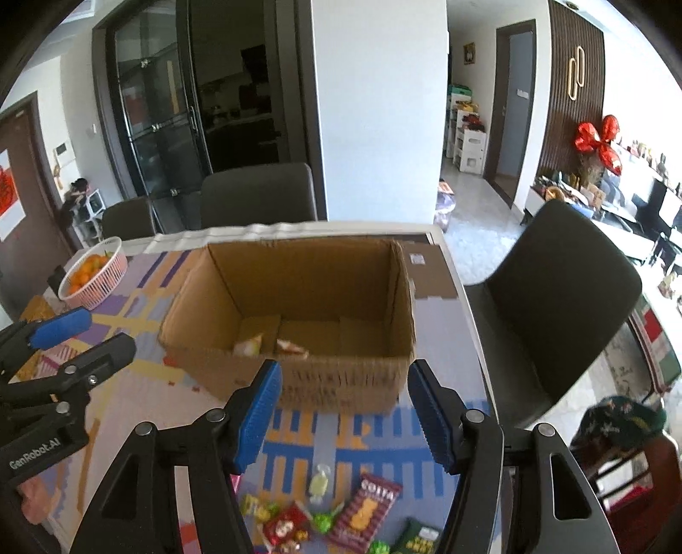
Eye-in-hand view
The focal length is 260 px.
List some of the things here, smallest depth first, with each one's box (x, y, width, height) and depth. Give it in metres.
1. brown cardboard box: [159, 237, 256, 176]; 0.373 m
2. dark gray chair: [201, 163, 116, 65]; 0.682 m
3. white storage drawer: [456, 129, 31, 25]; 2.631 m
4. white storage drawer: [454, 150, 29, 25]; 2.863 m

